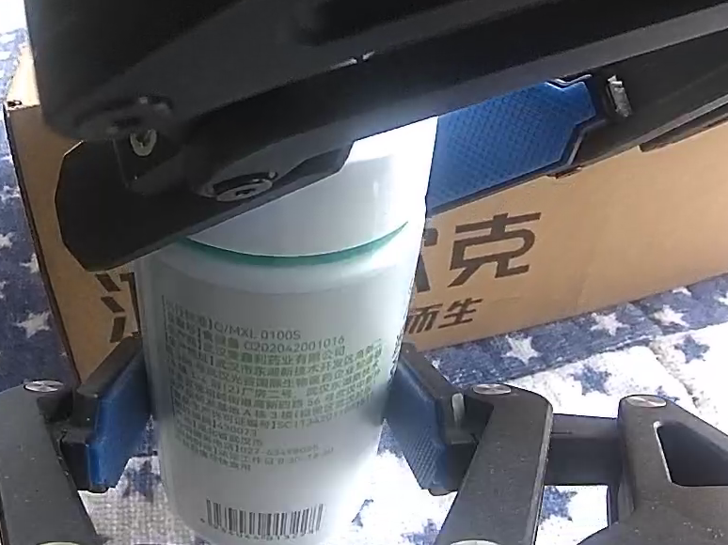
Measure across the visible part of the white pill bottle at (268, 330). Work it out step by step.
True size ~ 4.3 cm
Edges: (140, 316), (400, 346)
Apparent size = sqrt((400 - 140)**2 + (346 - 316)**2) = 262 px
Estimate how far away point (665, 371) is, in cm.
21.3
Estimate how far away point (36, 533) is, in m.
0.07
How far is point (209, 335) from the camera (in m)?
0.10
